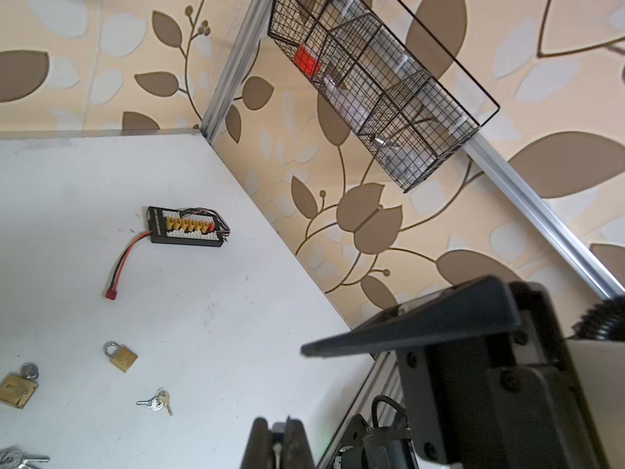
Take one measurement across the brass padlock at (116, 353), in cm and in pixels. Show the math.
Physical size ≈ 4.6 cm
Edge pixels: (104, 345), (132, 364)
Size in pixels = √((132 − 104)² + (364 − 345)²) = 34 px
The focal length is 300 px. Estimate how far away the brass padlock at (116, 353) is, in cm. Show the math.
Depth = focal length × physical size ÷ size in pixels = 300 × 4.6 ÷ 34 = 40.6 cm
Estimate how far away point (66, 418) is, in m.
0.349
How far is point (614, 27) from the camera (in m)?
0.401
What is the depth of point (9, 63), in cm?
44.9
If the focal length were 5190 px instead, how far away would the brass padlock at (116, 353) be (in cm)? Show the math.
Depth = focal length × physical size ÷ size in pixels = 5190 × 4.6 ÷ 34 = 702.2 cm
